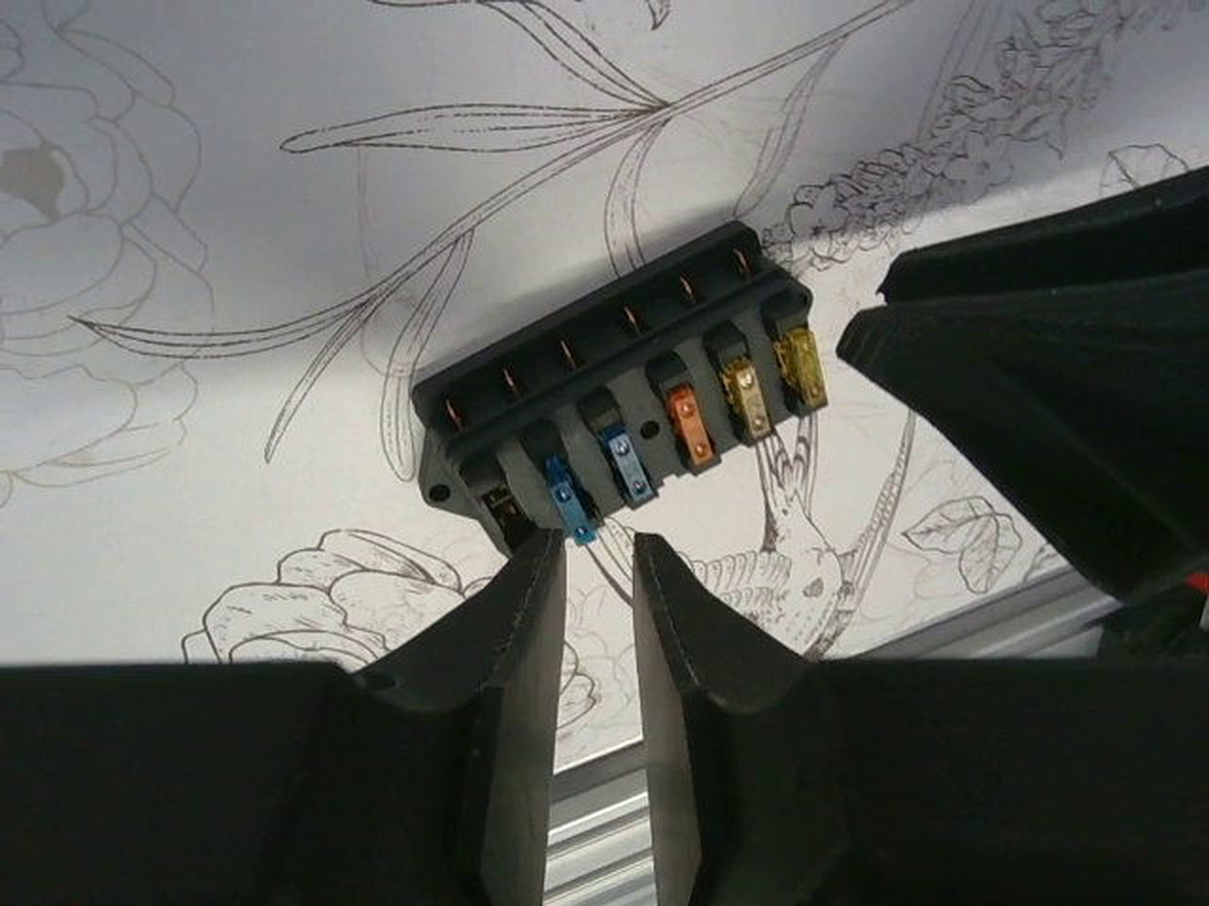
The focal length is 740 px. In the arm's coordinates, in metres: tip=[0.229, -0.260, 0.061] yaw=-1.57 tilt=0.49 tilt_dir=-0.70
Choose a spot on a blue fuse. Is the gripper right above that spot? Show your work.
Blue fuse: pixel (560, 482)
Spot straight below the gripper: (547, 491)
Error right in the image ≈ 0.003 m
Error up in the image ≈ 0.002 m
Image right, in the arm's axes = (cos(yaw), sin(yaw)) = (cos(-1.57), sin(-1.57)) = (0.001, -1.000)
Image up, in the arm's axes = (-sin(yaw), cos(yaw)) = (1.000, 0.001)
Move = error right × image right + error up × image up = 0.003 × (0.001, -1.000) + 0.002 × (1.000, 0.001) = (0.002, -0.003) m
Goal = tip + move = (0.229, -0.260) + (0.002, -0.003) = (0.231, -0.263) m
Length of the move = √(0.002² + (-0.003)²) = 0.004 m
Lined up (within 0.02 m)? 0.004 < 0.02, so yes
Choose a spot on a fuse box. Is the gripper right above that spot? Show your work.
Fuse box: pixel (560, 425)
Spot straight below the gripper: (547, 491)
Error right in the image ≈ 0.005 m
Error up in the image ≈ 0.012 m
Image right, in the arm's axes = (cos(yaw), sin(yaw)) = (cos(-1.57), sin(-1.57)) = (0.001, -1.000)
Image up, in the arm's axes = (-sin(yaw), cos(yaw)) = (1.000, 0.001)
Move = error right × image right + error up × image up = 0.005 × (0.001, -1.000) + 0.012 × (1.000, 0.001) = (0.012, -0.005) m
Goal = tip + move = (0.229, -0.260) + (0.012, -0.005) = (0.241, -0.265) m
Length of the move = √(0.012² + (-0.005)²) = 0.013 m
Lined up (within 0.02 m)? 0.013 < 0.02, so yes
